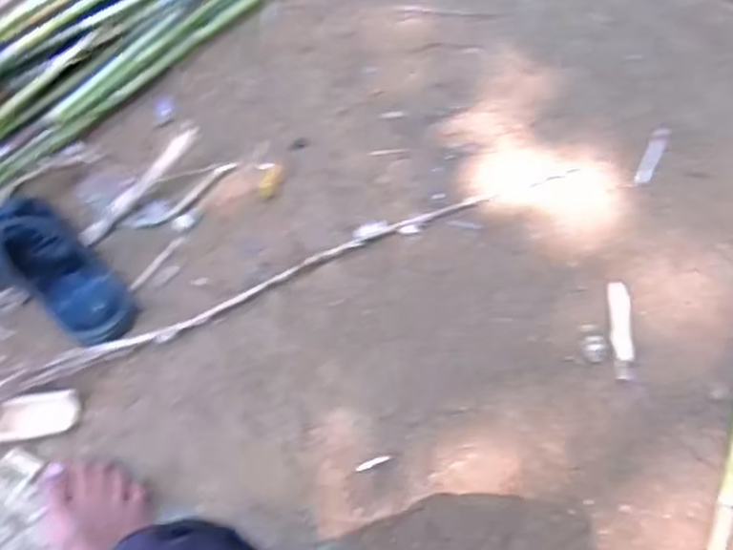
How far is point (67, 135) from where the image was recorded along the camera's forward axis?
1.025 meters

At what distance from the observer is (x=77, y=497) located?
72.9 cm

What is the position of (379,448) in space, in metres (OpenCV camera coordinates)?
(0.014, 0.182, 0.785)

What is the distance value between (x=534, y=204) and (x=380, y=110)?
28.0cm

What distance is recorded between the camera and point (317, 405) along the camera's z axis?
81.7cm

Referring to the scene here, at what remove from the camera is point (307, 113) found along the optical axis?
108.9cm

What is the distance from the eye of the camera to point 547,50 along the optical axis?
1.172 metres

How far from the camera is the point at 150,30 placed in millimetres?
1128

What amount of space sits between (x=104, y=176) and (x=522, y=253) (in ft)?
1.869

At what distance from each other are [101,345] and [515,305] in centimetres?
47.7

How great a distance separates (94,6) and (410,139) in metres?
0.519

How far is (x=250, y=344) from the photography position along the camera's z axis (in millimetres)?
862

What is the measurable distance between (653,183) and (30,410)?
0.814 meters

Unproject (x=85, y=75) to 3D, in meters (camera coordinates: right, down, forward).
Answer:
(-0.403, -0.286, 1.071)

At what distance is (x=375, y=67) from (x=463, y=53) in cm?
14.2

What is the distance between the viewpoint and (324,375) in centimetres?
83.9

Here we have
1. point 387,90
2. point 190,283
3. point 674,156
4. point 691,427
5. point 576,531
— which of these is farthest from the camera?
point 387,90

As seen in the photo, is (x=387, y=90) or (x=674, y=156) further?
(x=387, y=90)

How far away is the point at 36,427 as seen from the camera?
31.49 inches

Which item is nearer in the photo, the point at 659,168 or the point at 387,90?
the point at 659,168

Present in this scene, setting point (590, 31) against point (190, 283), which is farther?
point (590, 31)

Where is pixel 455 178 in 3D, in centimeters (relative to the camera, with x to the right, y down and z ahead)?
(12.1, -13.1, 100.9)

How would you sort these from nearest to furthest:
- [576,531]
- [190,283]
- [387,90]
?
1. [576,531]
2. [190,283]
3. [387,90]
